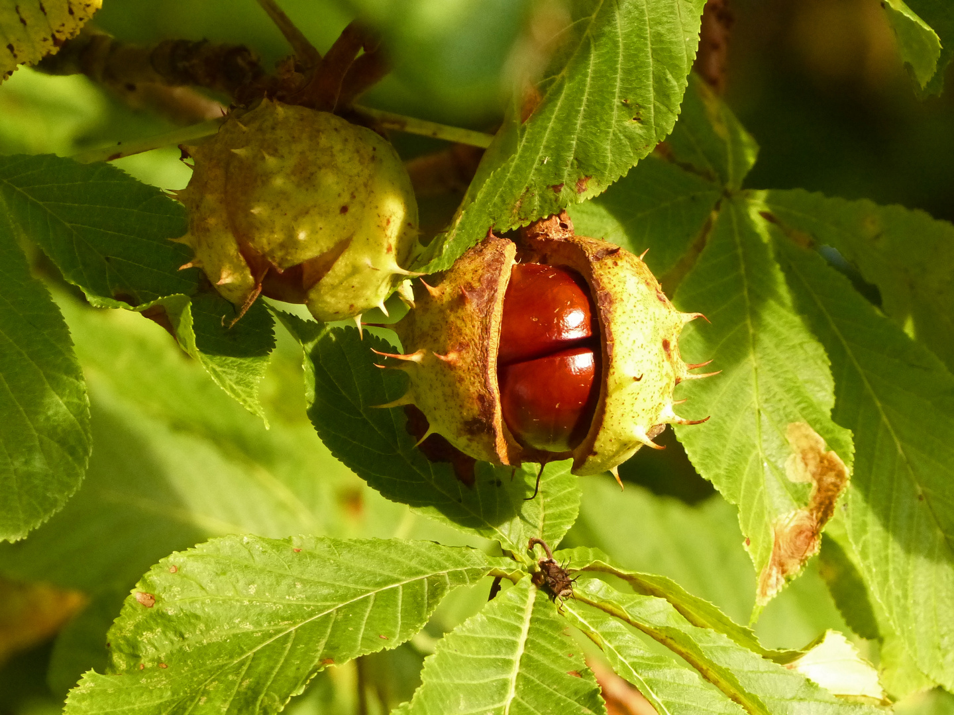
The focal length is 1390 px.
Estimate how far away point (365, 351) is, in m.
0.28
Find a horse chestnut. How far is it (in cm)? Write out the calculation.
Pixel: (546, 350)
Opposite edges: (403, 341), (703, 376)
Apparent span = sqrt((703 - 403)^2 + (376 - 341)^2) = 302 px
Actual span: about 5.6 cm
Distance from the camera = focal length * actual span / apparent span = 1390 * 5.6 / 302 = 25.8 cm
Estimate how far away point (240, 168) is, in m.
0.25
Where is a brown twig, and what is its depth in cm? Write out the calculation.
Pixel: (155, 63)
Opposite edges: (44, 59), (262, 71)
Apparent span = sqrt((262 - 44)^2 + (71 - 59)^2) = 218 px
Actual span: about 4.7 cm
Distance from the camera = focal length * actual span / apparent span = 1390 * 4.7 / 218 = 30.0 cm
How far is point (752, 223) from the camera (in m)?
0.31
